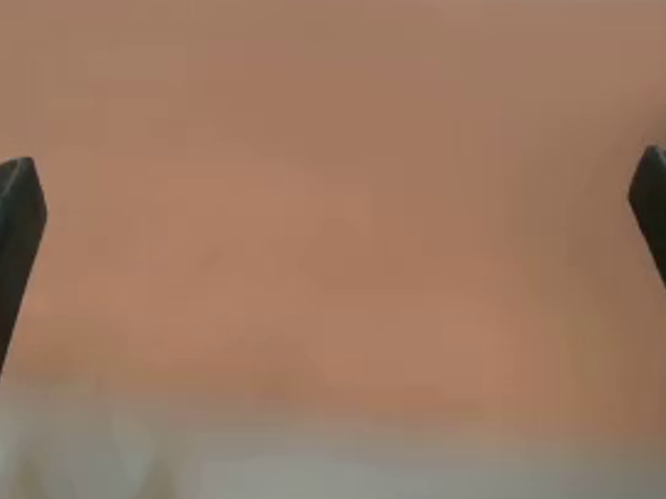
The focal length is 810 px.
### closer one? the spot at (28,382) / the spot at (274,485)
The spot at (28,382).

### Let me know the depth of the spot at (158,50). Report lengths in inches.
About 24.5 in.

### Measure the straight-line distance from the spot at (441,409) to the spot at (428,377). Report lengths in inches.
About 0.7 in.

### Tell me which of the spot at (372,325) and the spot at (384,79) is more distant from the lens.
The spot at (384,79).

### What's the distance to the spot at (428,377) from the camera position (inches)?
About 15.5 in.

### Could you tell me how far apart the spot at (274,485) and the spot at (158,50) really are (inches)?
About 13.8 in.

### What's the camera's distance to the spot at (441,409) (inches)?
About 14.9 in.

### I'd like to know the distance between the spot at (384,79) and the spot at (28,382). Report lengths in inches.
About 13.7 in.

